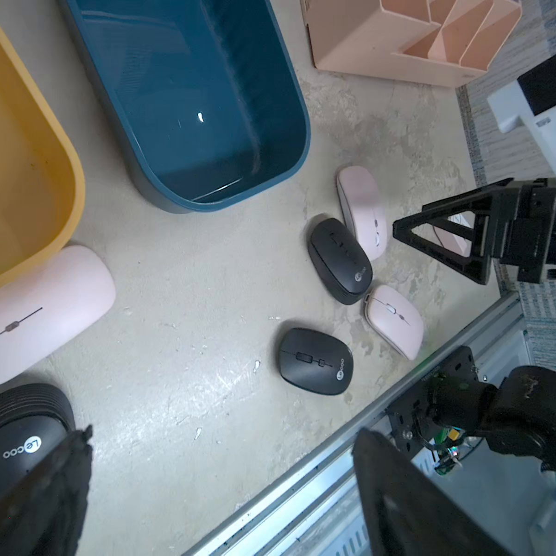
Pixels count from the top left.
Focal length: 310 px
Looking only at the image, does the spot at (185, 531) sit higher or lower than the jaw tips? lower
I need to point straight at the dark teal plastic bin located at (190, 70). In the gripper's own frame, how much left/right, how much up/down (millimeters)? left: 39mm and up: 113mm
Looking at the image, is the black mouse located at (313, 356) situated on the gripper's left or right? right
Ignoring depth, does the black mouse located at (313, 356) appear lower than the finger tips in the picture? no
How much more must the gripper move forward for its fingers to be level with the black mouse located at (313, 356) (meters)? 0.19m
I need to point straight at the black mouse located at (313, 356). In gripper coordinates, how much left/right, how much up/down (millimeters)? right: 84mm and down: 129mm
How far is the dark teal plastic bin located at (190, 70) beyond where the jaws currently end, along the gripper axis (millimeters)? 280mm
